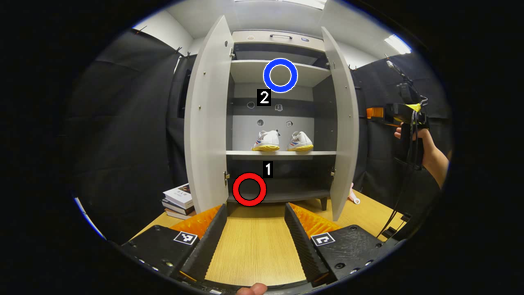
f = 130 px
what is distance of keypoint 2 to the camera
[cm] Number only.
49.9

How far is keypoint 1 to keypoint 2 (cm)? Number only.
59.9

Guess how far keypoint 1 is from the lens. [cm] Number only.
55.5

